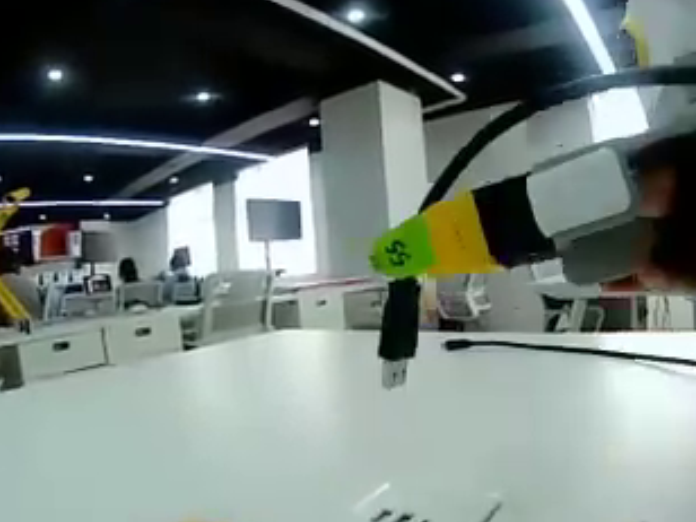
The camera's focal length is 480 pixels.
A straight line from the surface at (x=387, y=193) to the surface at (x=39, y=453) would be 3962 millimetres long.
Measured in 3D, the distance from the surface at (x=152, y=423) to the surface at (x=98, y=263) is 5014 millimetres.
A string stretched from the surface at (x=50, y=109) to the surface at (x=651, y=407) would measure 5206 millimetres.
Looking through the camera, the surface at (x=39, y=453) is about 288 millimetres away.
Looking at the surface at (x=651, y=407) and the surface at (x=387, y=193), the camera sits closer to the surface at (x=651, y=407).
